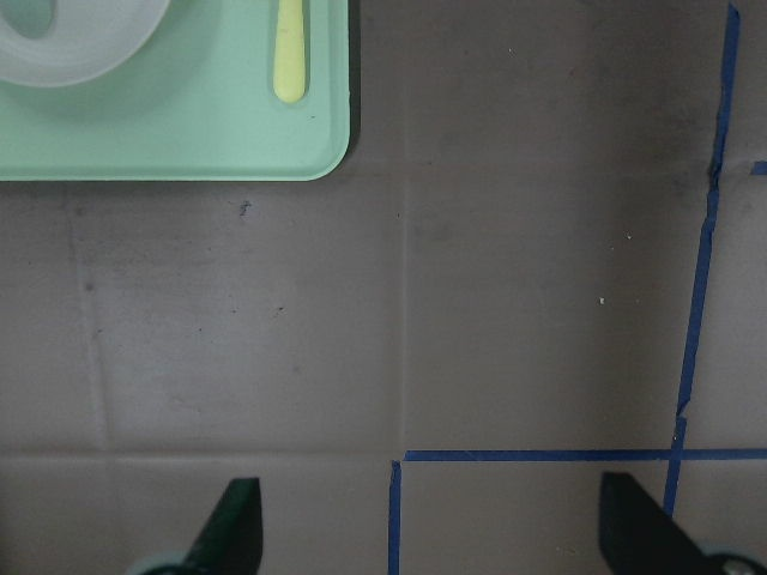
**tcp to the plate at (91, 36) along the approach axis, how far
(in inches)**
about 9.7 in

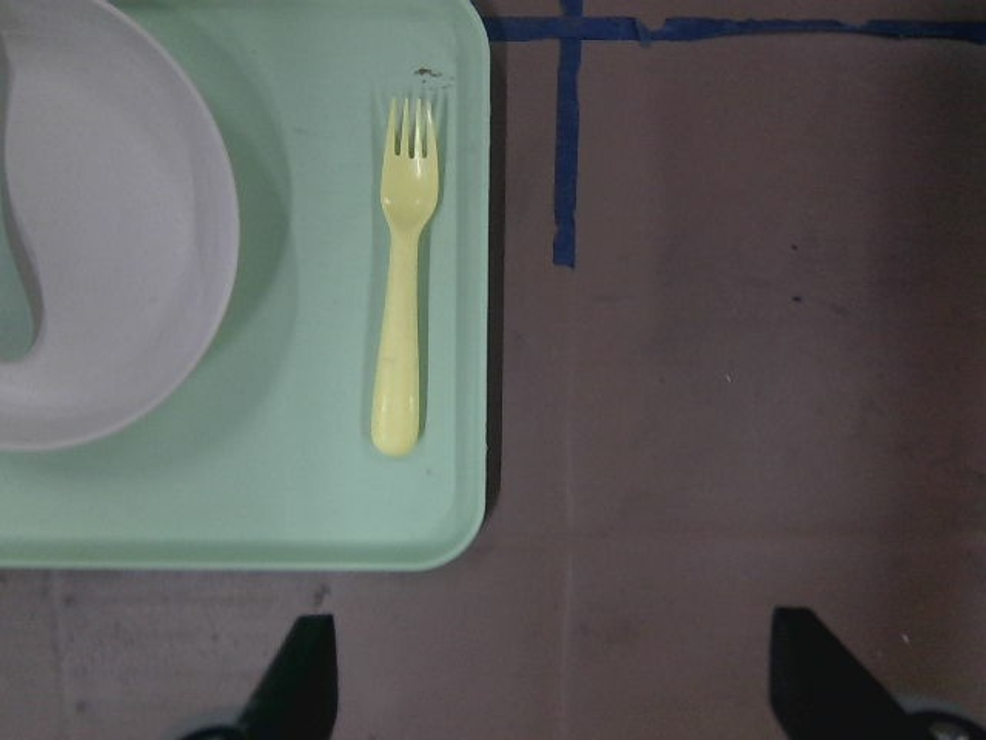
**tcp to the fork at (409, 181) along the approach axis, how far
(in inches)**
about 6.6 in

